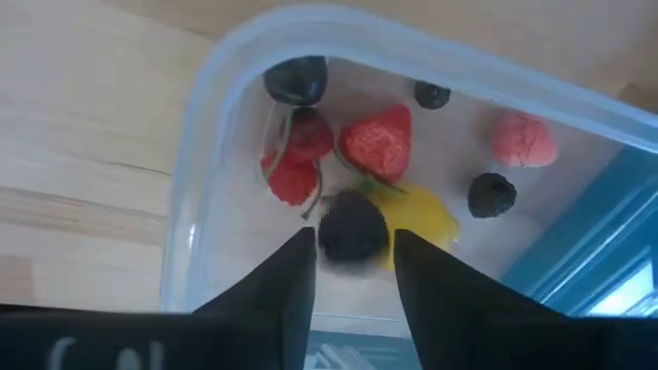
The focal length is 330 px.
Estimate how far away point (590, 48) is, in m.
0.153
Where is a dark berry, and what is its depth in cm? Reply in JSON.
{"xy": [353, 228], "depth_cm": 10.4}
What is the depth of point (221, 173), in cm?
16.7
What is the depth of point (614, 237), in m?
0.212
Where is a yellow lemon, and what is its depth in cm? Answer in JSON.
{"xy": [422, 215], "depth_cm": 15.8}
